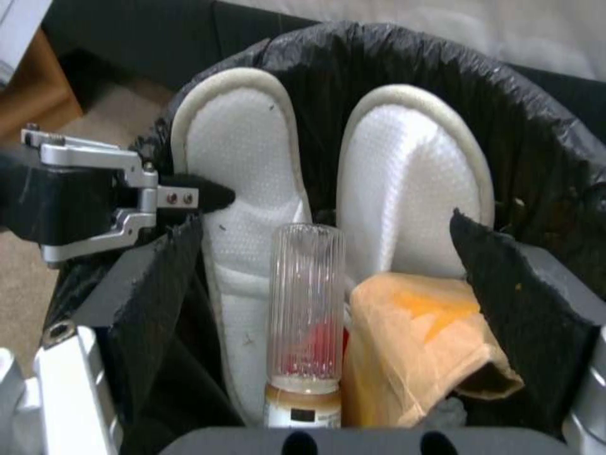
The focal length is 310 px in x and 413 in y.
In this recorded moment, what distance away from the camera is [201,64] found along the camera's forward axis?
1.777ft

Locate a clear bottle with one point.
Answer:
[307, 303]
